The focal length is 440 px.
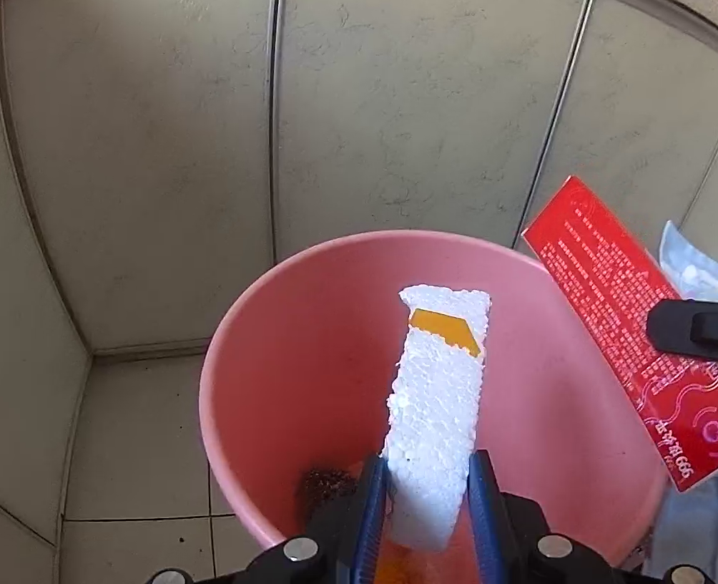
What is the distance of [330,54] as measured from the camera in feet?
1.57

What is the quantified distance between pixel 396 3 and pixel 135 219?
1.454ft

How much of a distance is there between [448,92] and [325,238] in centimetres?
27.6

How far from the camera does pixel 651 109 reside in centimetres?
55.4

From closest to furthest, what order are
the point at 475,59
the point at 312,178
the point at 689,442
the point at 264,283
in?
1. the point at 689,442
2. the point at 264,283
3. the point at 475,59
4. the point at 312,178

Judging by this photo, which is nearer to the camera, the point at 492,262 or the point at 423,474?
the point at 423,474

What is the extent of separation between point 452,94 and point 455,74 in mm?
28

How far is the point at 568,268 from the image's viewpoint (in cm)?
17.1

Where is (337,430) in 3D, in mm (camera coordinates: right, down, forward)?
(-19, 106, 331)

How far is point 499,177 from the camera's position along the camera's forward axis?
62.7cm

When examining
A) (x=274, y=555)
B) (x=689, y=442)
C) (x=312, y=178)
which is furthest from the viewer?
(x=312, y=178)

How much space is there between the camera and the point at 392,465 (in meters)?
0.11

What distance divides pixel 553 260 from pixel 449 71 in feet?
1.41

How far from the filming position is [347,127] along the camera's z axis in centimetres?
54.9

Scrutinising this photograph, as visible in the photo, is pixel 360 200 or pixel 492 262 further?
pixel 360 200

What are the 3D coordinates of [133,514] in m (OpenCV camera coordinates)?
(-0.360, 0.318, 0.548)

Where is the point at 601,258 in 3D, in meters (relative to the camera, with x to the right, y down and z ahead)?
(0.096, -0.016, 0.158)

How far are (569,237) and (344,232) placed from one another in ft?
1.65

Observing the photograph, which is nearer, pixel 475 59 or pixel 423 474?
pixel 423 474

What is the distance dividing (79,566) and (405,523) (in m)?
0.66

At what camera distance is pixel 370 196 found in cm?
62.3

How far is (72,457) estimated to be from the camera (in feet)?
1.97

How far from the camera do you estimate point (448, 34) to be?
477 millimetres
